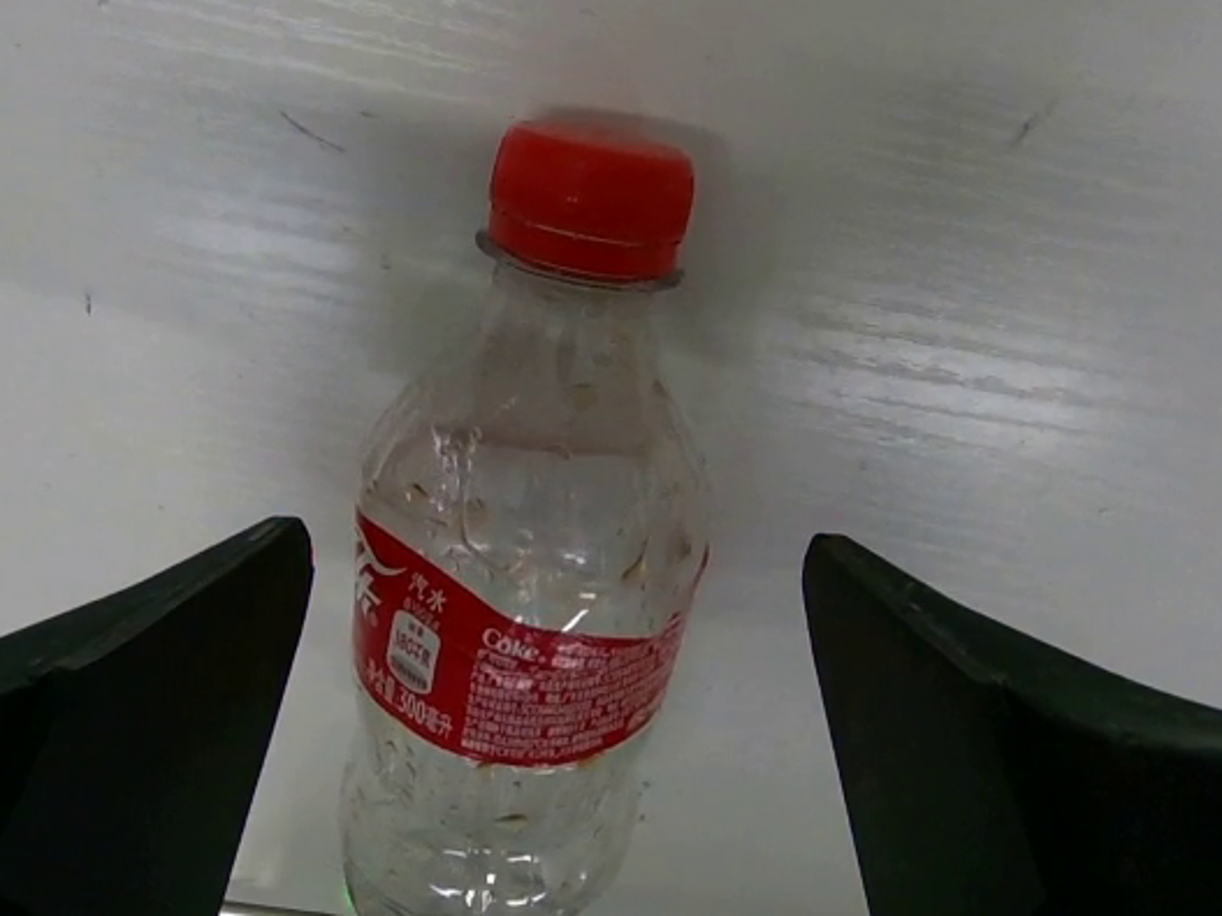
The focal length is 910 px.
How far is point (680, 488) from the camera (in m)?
0.15
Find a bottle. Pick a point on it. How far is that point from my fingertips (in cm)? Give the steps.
Where the fingertips would meet: pixel (551, 544), depth: about 14.9 cm
Bottle: pixel (525, 620), depth: about 13.6 cm
Ahead = object depth - fingertip depth = 13.6 - 14.9 = -1.3 cm
Right of the fingertips: about -0.3 cm
Down from the fingertips: about 1.0 cm
Distance = sqrt(ahead^2 + right^2 + down^2) = sqrt((-1.3)^2 + (-0.3)^2 + 1.0^2) = 1.7 cm
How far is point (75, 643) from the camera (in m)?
0.09
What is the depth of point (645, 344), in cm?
16.2
